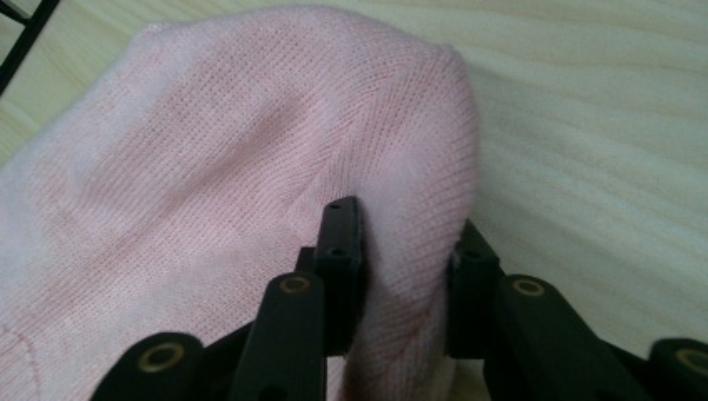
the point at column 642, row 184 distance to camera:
0.105 m
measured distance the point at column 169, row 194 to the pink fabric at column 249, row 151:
0.033 m
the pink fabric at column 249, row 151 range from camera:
0.112 m
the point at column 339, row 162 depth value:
0.097 m
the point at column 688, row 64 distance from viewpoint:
0.107 m
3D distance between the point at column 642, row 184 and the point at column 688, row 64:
0.038 m
